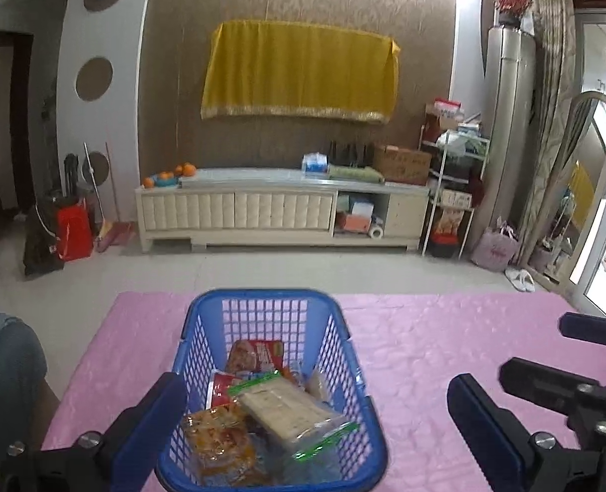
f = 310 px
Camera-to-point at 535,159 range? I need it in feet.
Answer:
5.1 feet
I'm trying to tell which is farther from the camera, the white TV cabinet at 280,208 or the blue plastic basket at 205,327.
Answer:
the white TV cabinet
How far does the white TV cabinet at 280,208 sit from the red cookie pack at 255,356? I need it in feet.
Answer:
4.3 feet
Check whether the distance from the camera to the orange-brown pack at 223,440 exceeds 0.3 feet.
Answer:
yes
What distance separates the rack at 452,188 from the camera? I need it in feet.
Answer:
5.5 feet
